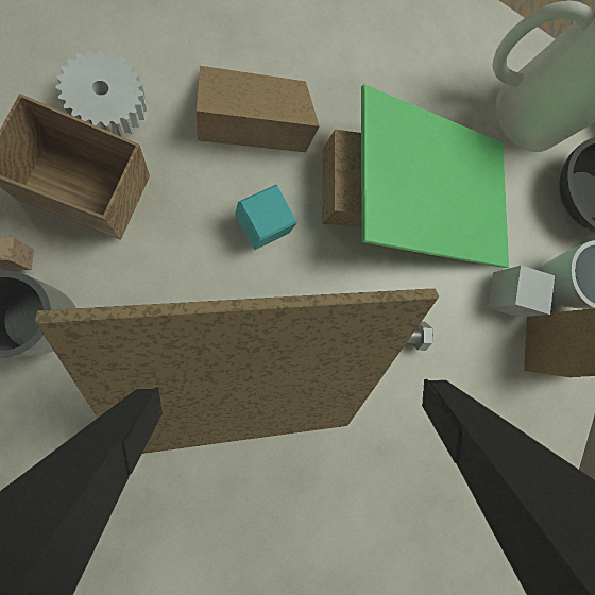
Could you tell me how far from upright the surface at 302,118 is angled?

58 deg

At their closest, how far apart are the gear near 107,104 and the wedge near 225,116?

35 mm

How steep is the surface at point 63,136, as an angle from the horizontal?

89 deg

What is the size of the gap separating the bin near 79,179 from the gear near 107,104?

10 mm

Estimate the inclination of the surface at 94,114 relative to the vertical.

89 deg

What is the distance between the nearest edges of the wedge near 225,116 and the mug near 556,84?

146 mm

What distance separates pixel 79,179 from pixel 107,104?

52 mm

